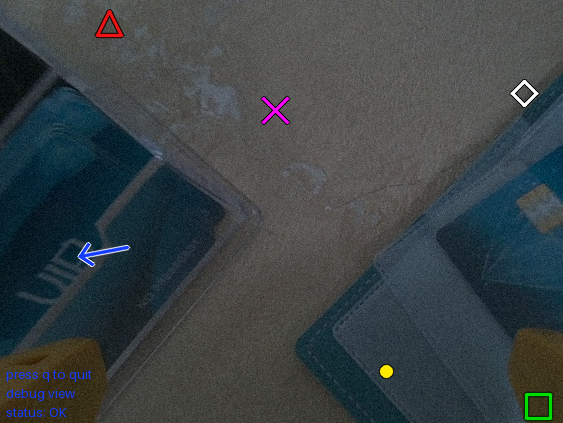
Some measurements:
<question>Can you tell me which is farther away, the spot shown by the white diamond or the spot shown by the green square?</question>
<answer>The spot shown by the white diamond</answer>
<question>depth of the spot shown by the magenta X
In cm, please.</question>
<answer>Approx. 14.2 centimeters</answer>
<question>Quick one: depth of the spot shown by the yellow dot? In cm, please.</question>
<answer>Approx. 12.1 centimeters</answer>
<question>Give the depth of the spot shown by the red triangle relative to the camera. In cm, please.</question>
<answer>Approx. 16.0 centimeters</answer>
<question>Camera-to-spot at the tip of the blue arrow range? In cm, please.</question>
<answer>Approx. 11.1 centimeters</answer>
